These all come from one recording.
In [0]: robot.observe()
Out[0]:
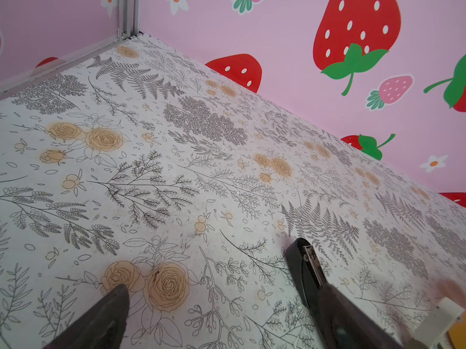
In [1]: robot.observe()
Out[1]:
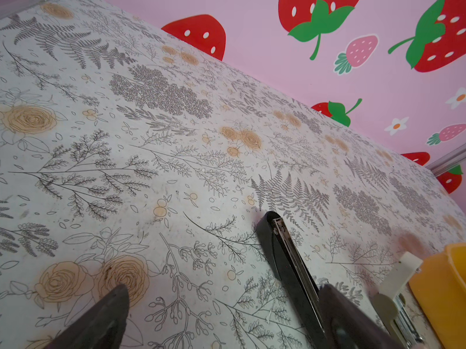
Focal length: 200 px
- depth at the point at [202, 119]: 31.7 cm
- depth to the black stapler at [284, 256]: 20.2 cm
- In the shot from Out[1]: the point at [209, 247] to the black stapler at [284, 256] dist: 7.9 cm
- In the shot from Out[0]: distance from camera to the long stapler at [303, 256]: 22.4 cm
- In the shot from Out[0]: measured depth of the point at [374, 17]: 43.9 cm
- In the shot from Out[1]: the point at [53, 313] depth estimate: 12.4 cm
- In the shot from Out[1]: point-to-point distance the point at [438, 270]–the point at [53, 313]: 42.9 cm
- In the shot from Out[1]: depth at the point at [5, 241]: 13.4 cm
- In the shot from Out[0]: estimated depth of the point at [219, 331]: 16.8 cm
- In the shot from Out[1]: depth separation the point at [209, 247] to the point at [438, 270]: 7.1 cm
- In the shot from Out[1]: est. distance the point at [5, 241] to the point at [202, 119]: 25.1 cm
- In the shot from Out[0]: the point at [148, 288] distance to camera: 16.5 cm
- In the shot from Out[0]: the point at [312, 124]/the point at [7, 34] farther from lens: the point at [312, 124]
